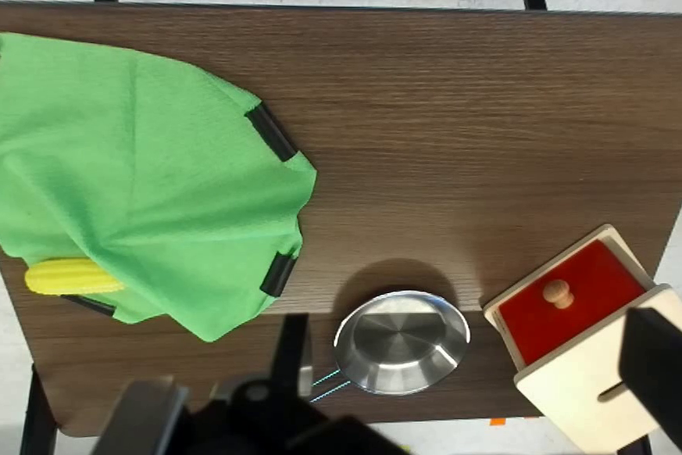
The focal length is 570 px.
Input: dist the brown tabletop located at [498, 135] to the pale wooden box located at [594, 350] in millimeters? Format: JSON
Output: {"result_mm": 190}
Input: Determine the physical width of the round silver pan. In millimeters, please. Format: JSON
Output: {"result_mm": 136}
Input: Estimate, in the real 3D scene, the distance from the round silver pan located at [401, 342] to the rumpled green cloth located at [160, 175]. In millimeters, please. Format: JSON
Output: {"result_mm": 286}
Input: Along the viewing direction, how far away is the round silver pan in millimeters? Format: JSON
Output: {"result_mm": 597}
